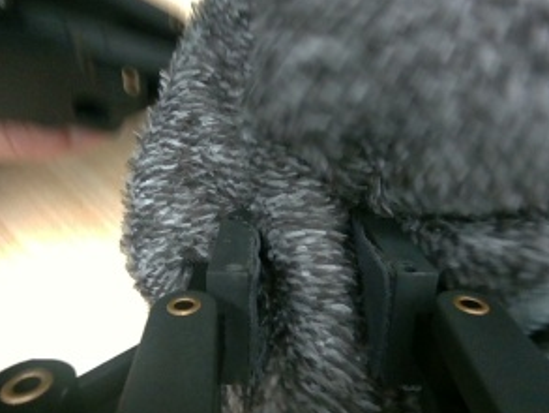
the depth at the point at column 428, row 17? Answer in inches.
I'd say 4.1 in.
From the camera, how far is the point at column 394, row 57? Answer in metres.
It's 0.109 m away.
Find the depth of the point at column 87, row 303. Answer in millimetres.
It's about 152 mm away.
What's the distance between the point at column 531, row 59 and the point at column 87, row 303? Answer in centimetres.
It's about 16.0 cm.
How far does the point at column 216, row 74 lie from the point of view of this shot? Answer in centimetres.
I'd say 10.2 cm.
